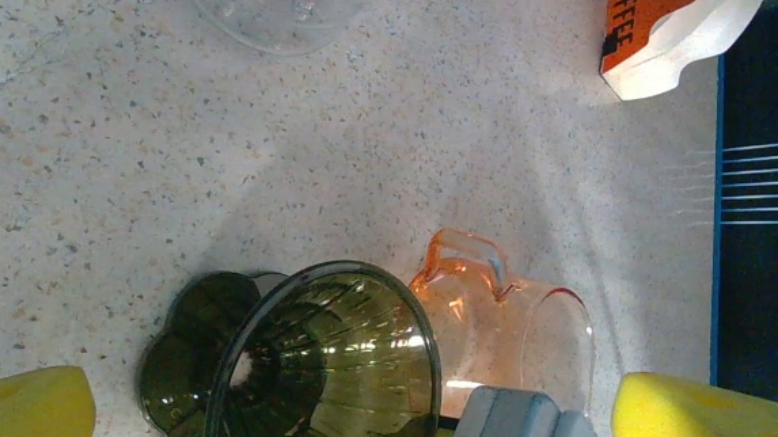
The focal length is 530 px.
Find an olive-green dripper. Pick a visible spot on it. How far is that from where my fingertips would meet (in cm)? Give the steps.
Where the fingertips would meet: pixel (350, 398), depth ≈ 9.3 cm
Olive-green dripper: pixel (291, 388), depth ≈ 24.6 cm
Ahead = object depth − fingertip depth = 24.6 − 9.3 = 15.3 cm
Right of the fingertips ≈ -2.6 cm
Down from the fingertips ≈ 5.2 cm
Total distance = √(ahead² + right² + down²) = √(15.3² + (-2.6)² + 5.2²) = 16.4 cm
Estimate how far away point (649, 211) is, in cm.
57.4
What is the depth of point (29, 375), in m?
0.084
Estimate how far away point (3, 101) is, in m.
0.198
